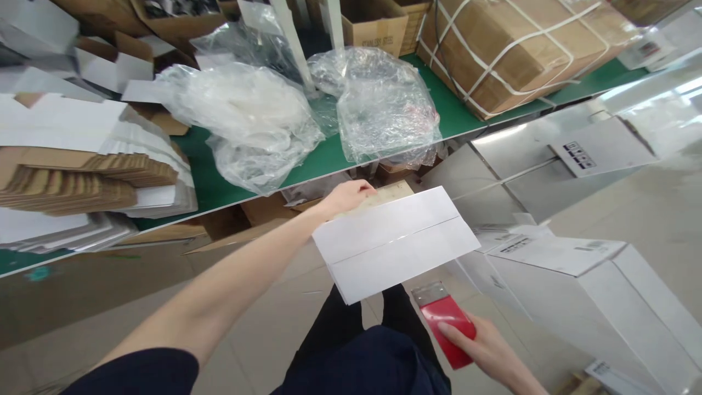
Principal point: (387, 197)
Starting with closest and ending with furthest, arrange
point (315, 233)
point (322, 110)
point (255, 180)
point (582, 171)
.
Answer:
1. point (315, 233)
2. point (255, 180)
3. point (322, 110)
4. point (582, 171)

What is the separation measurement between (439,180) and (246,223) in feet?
3.50

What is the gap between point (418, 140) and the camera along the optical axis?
0.58 metres

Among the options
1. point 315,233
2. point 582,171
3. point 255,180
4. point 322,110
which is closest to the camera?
point 315,233

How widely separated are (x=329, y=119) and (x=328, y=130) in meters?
0.06

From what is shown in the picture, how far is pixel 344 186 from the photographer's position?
1.150ft

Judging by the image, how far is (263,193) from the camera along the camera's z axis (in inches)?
20.46

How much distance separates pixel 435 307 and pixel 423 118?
0.67 m

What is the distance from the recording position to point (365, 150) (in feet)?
1.93

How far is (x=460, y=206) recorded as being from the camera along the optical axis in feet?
3.28

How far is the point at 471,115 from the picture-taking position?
75.4 cm

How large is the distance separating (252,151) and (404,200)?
0.52 m

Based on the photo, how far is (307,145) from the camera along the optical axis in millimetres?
548

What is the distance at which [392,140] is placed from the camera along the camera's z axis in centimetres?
56.4

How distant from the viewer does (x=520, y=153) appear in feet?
2.53

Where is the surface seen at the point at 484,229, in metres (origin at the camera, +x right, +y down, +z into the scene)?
(0.595, 0.258, 1.061)

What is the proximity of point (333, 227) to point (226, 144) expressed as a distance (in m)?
0.43

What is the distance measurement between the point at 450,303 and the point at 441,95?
0.98m

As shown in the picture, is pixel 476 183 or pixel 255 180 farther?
pixel 476 183

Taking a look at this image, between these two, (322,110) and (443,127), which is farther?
(443,127)

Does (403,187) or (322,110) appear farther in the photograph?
(403,187)

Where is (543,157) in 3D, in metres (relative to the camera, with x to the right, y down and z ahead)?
(0.709, -0.240, 0.781)

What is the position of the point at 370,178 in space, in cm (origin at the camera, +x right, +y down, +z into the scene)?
(-12.3, -18.2, 122.5)
